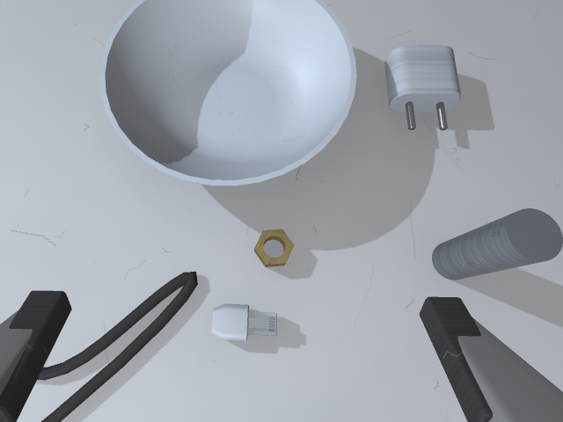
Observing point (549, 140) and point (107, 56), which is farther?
point (549, 140)

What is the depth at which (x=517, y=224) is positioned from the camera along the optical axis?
0.162 meters

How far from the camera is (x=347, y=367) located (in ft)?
0.663

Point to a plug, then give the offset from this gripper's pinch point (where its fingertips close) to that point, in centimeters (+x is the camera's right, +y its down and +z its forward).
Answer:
(242,323), offset (-1.1, 3.4, 9.5)

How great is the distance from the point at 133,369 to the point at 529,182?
255 millimetres

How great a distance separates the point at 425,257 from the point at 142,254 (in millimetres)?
164

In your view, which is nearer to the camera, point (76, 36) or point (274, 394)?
point (274, 394)

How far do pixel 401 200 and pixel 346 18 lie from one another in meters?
0.138

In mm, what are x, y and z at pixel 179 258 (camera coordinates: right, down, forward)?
(-59, 27, 211)

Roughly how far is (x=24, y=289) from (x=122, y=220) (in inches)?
2.60

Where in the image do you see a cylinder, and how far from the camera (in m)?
[500,245], 0.166 m

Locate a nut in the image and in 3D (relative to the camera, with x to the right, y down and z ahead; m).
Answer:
(281, 240), at (0.000, 0.017, 0.212)

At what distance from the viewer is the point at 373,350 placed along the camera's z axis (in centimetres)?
20.6

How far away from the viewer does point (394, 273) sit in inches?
8.62

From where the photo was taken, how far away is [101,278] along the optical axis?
0.204 meters

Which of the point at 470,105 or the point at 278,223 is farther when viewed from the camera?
the point at 470,105

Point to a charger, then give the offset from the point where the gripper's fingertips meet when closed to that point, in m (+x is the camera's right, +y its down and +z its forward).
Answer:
(422,81), offset (0.093, -0.102, 0.134)

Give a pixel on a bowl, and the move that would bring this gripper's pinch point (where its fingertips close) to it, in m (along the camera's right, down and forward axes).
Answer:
(228, 85), offset (-0.026, -0.106, 0.144)

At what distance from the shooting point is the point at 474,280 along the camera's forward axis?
8.73 inches

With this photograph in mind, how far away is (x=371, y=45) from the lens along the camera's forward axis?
0.867 feet

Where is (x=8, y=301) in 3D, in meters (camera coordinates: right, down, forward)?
(-0.153, 0.051, 0.196)

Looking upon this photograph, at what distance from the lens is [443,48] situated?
0.240 m
